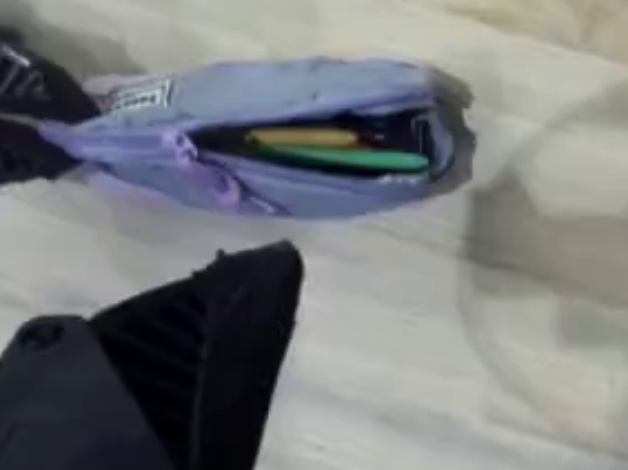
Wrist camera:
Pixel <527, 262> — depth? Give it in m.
0.462 metres
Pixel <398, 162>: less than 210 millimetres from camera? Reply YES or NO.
NO
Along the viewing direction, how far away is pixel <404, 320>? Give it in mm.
487 millimetres
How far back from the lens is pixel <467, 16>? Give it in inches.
18.0 inches
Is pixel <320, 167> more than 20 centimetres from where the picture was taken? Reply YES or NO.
YES
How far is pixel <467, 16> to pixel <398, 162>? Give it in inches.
4.1 inches
